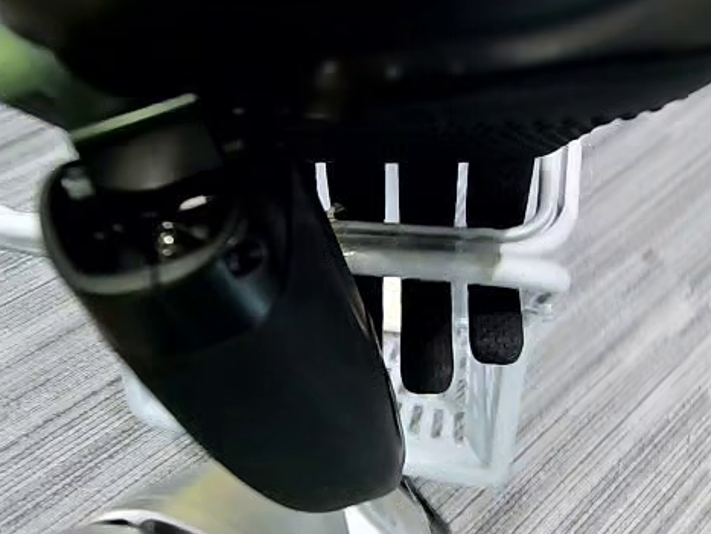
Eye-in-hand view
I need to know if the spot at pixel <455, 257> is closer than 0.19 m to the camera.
Yes.

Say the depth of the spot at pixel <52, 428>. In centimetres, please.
63.1

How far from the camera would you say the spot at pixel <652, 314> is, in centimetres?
73.5

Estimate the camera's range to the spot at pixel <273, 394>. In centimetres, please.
6.7

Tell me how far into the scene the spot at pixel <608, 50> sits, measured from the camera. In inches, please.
2.0

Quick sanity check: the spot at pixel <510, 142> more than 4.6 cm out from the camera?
Yes.

